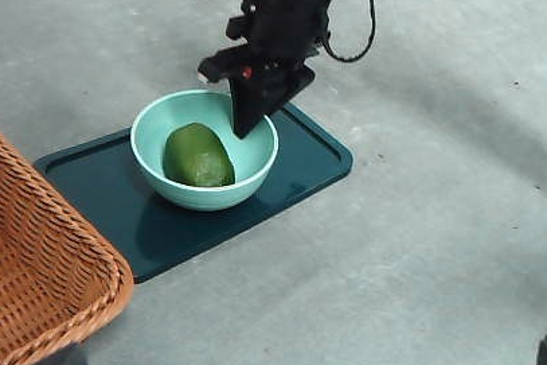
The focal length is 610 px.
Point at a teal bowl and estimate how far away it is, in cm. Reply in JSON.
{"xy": [253, 155], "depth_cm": 55.2}
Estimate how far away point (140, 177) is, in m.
0.553
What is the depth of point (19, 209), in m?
0.457
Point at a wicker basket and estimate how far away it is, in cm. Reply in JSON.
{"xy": [38, 282], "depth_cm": 44.7}
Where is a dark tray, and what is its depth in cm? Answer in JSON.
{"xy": [157, 235], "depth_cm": 50.7}
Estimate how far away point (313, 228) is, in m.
0.543
